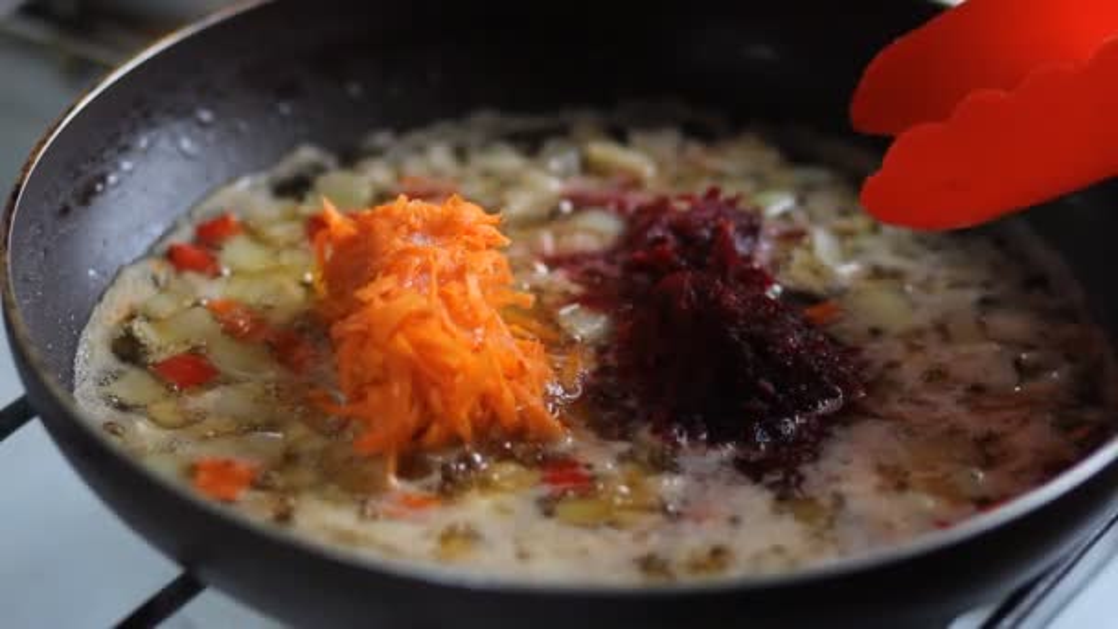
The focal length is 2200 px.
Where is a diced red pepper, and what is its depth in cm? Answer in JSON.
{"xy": [186, 370], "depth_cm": 52.9}
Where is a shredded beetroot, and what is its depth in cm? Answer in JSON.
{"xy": [710, 337], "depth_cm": 51.4}
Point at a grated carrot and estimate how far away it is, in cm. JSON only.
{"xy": [427, 328], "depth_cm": 48.6}
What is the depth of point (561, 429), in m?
0.505
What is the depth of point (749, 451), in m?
0.501
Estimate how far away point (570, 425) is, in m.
0.510
